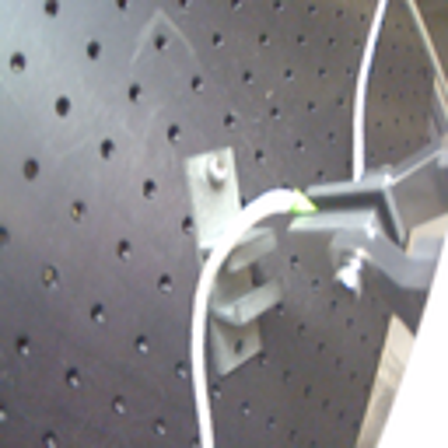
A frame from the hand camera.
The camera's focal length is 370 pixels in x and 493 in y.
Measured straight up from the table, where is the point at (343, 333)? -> around 0.0 centimetres
